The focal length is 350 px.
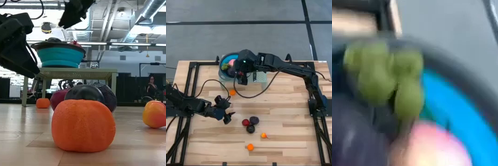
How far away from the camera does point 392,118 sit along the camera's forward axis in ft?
0.647

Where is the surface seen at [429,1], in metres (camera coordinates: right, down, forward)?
(0.067, -0.468, 2.167)

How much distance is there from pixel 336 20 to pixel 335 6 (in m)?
0.023

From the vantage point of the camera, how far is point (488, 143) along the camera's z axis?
275mm

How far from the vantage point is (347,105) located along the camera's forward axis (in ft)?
0.610

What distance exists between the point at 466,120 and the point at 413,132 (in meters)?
0.060

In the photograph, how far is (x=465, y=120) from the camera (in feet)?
0.899

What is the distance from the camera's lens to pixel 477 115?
0.904ft

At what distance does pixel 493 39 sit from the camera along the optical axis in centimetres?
231.8

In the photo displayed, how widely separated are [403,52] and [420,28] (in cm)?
183.1

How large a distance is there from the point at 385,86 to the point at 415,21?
185.5 cm

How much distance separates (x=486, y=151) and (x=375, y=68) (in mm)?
125

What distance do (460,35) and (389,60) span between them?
2003 millimetres

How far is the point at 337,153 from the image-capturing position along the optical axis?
165mm

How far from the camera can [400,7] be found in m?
2.007

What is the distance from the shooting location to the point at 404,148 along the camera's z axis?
21.6cm

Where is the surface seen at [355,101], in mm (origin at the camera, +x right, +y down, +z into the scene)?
(-33, 10, 193)

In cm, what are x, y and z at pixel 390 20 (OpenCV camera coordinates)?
(-4.1, -9.5, 55.5)
